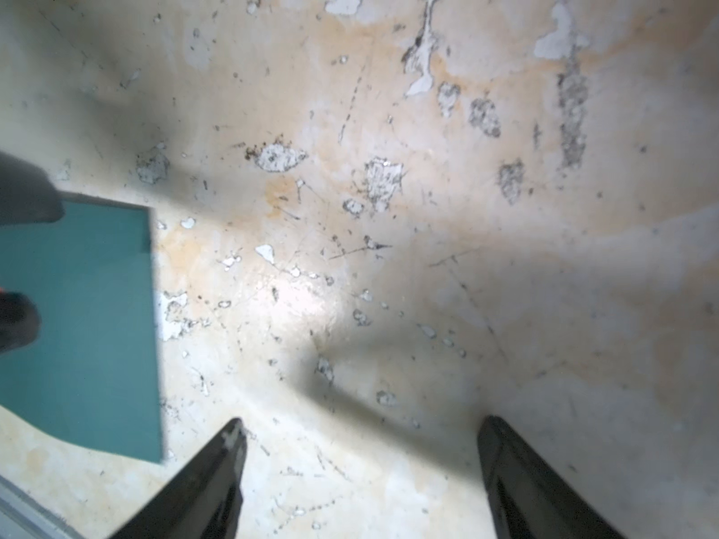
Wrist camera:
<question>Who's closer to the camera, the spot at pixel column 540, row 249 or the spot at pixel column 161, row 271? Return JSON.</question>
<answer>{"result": "spot at pixel column 540, row 249"}</answer>
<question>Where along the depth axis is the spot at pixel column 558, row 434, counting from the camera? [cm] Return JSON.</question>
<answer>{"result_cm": 9.2}</answer>
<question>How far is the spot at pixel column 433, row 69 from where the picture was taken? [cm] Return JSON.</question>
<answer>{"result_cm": 8.3}</answer>
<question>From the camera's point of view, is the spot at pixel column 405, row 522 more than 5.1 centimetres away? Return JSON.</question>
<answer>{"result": true}</answer>
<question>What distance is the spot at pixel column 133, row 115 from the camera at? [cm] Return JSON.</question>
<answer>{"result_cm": 11.2}</answer>
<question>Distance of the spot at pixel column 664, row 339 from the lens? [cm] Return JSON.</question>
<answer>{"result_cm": 8.1}</answer>
